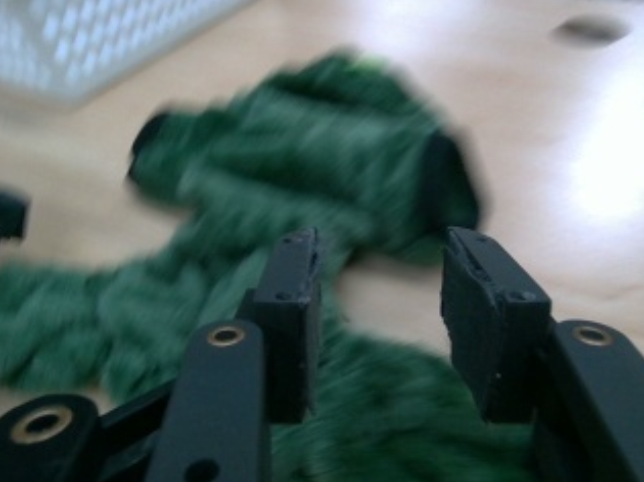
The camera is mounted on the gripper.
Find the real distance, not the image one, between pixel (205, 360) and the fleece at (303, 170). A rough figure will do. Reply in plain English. The actual distance between pixel (205, 360) and the fleece at (303, 170) is close to 15 centimetres.
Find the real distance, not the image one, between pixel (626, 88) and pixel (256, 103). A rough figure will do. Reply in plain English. The actual distance between pixel (626, 88) and pixel (256, 103) is close to 24 centimetres.
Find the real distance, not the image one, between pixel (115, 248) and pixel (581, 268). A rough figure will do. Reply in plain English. The actual distance between pixel (115, 248) and pixel (581, 268) is close to 23 centimetres.
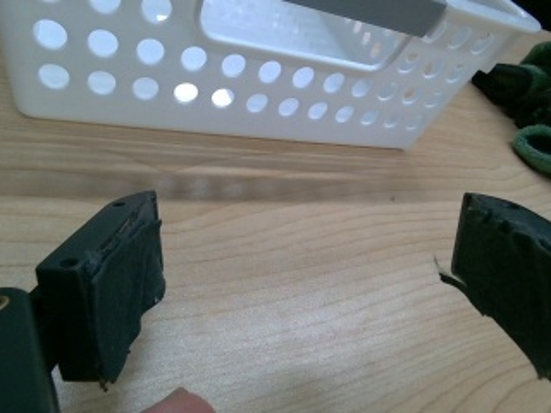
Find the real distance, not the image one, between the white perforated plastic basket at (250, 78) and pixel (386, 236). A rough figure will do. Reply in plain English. The actual distance between the white perforated plastic basket at (250, 78) and pixel (386, 236) is close to 9 centimetres.
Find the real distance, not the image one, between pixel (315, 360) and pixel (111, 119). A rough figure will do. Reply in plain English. The actual distance between pixel (315, 360) and pixel (111, 119) is close to 12 centimetres.
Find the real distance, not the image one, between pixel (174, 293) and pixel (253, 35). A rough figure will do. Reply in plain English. The actual distance between pixel (174, 293) and pixel (253, 35) is close to 19 centimetres.
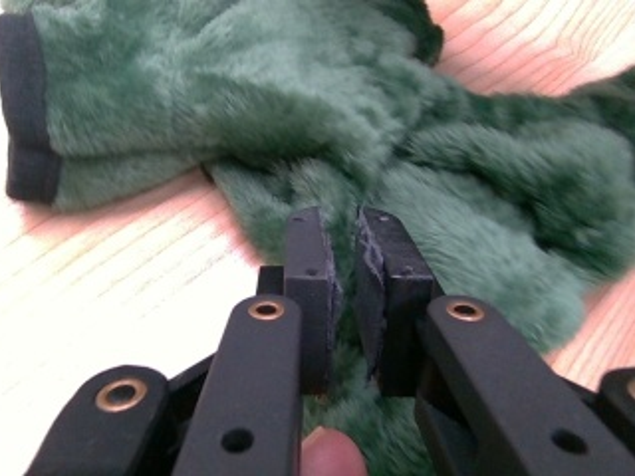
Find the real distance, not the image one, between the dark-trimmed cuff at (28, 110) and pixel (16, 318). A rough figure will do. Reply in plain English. The actual distance between the dark-trimmed cuff at (28, 110) and pixel (16, 318) is close to 5 centimetres.
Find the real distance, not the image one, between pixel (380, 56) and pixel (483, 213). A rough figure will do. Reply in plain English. The actual distance between pixel (380, 56) and pixel (483, 213) is close to 6 centimetres.
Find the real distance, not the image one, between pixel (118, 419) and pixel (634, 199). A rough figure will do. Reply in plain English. The actual distance between pixel (118, 419) and pixel (634, 199) is close to 14 centimetres.
